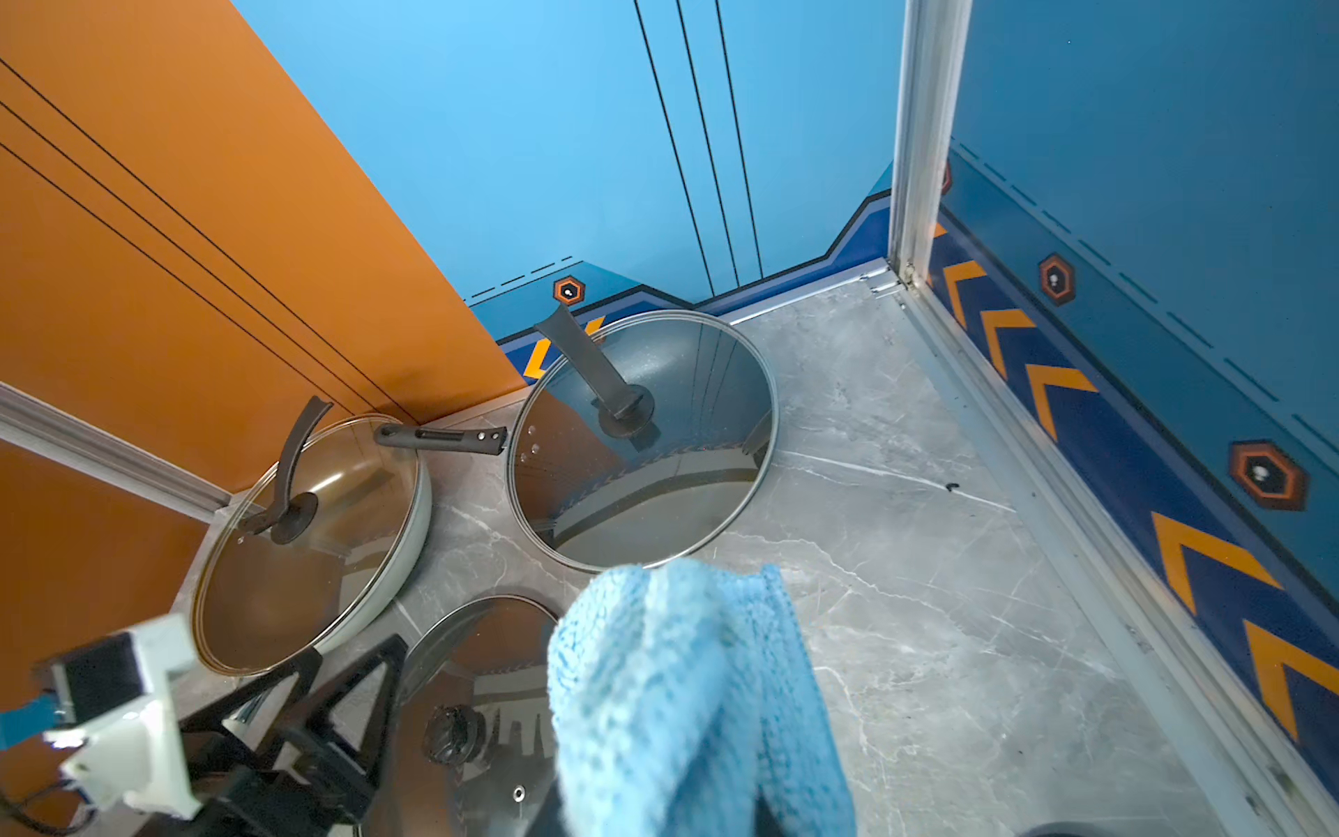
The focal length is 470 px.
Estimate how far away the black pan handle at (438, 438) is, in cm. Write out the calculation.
Real span ≈ 16.5 cm
Opposite edges: (375, 437), (505, 441)
Span in the image = √((505 − 375)² + (441 − 437)²) = 130 px
Depth = focal length × real span / span in the image = 470 × 16.5 / 130 = 59.7 cm
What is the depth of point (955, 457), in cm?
47.2
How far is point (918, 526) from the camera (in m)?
0.448
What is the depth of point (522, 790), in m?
0.425
